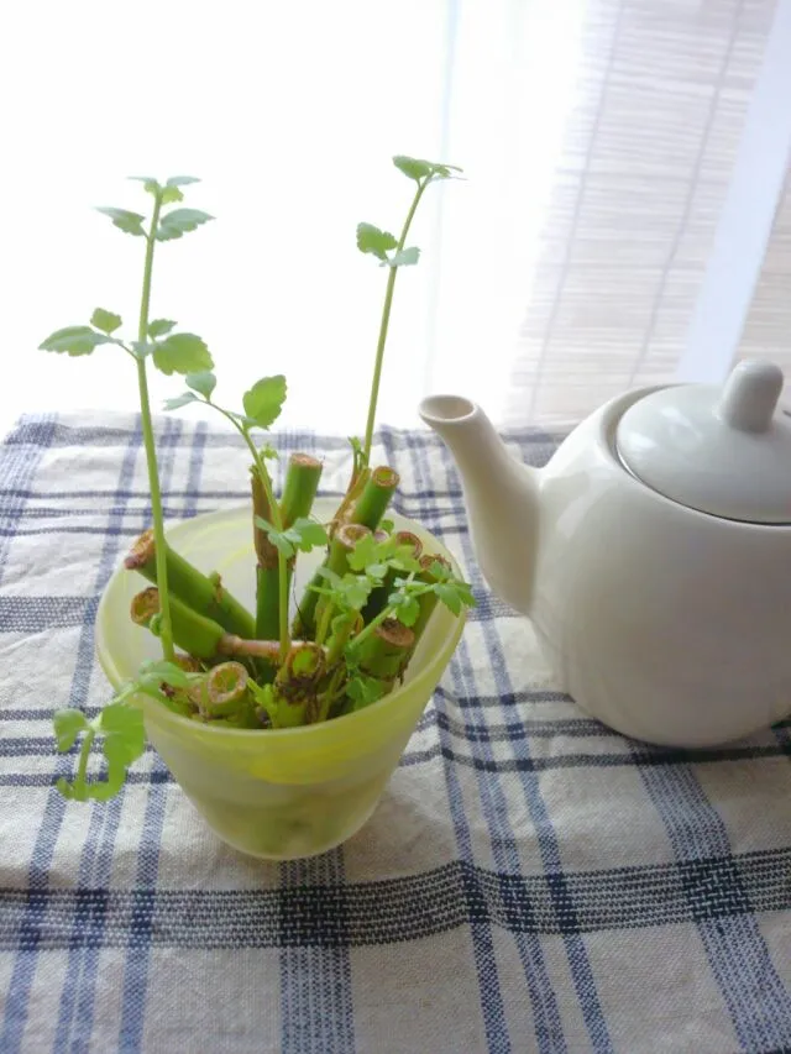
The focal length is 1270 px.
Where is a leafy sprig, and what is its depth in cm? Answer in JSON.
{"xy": [114, 730], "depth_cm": 26.0}
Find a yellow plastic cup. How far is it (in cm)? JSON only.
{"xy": [274, 761], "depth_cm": 29.9}
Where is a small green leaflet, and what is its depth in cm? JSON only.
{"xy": [74, 340], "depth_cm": 25.7}
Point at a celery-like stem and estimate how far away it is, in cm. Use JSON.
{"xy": [151, 441], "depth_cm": 28.1}
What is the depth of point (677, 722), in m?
0.361
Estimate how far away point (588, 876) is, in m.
0.351
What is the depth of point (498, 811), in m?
0.369
